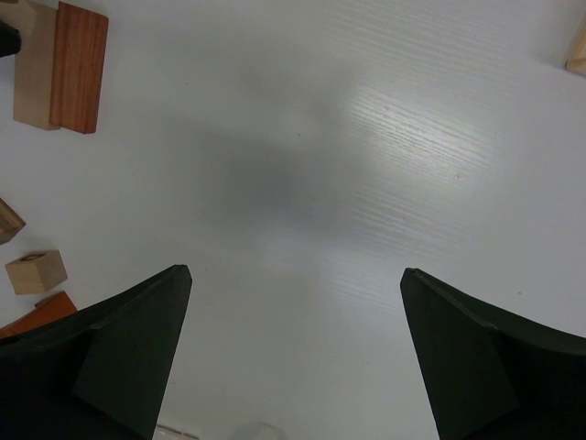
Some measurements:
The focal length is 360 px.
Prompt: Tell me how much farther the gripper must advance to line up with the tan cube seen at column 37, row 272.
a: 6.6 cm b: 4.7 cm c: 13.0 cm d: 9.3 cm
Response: d: 9.3 cm

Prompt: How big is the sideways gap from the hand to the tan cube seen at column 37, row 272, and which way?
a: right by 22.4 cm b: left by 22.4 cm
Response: b: left by 22.4 cm

